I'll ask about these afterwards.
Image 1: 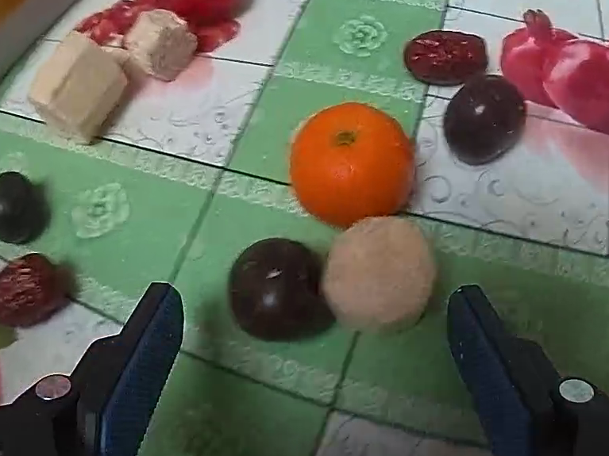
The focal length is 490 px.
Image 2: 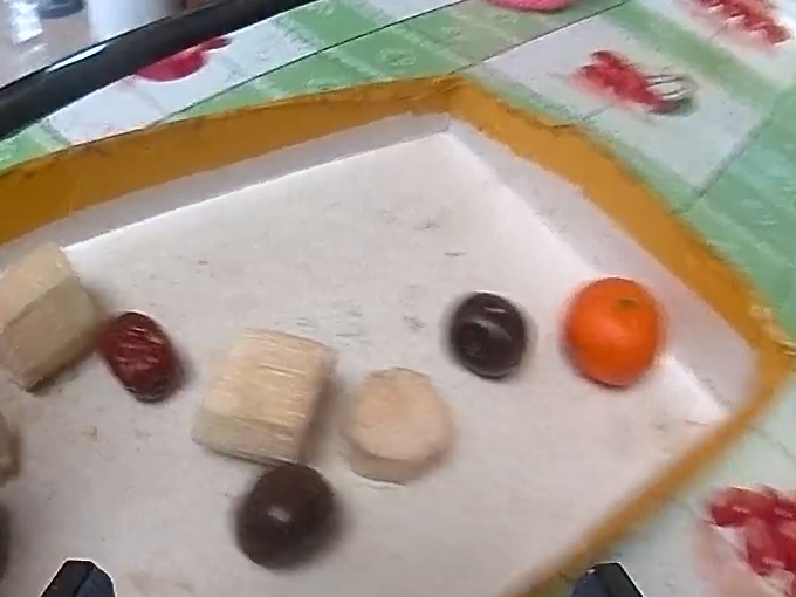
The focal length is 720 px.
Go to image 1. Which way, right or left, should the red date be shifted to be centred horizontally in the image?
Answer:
Left.
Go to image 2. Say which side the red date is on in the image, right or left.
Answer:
Left.
